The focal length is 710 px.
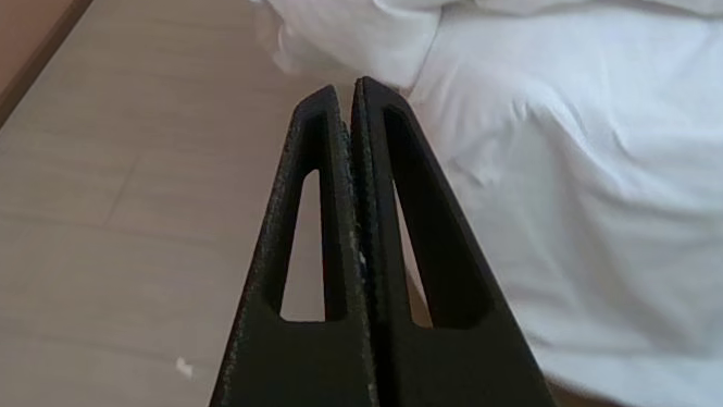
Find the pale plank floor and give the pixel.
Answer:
(46, 260)

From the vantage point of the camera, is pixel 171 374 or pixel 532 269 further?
pixel 171 374

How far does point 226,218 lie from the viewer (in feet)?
3.61

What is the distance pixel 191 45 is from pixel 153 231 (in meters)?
0.50

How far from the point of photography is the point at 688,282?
0.55 meters

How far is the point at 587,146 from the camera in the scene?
0.50 meters

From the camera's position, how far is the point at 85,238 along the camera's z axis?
104.4 cm

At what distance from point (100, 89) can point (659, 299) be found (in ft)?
3.46

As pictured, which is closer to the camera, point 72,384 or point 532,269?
point 532,269

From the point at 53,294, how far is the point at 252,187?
348 millimetres

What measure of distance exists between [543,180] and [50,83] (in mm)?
1063

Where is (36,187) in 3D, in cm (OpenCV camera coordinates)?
(-52.7, -2.4, 110.1)

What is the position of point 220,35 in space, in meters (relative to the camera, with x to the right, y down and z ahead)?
(-0.297, -0.351, 1.440)

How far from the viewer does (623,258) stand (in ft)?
1.78

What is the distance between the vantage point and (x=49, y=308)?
37.64 inches

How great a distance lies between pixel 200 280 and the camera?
1.01 m

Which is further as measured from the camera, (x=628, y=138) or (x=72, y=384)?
(x=72, y=384)

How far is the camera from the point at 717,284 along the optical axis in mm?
546
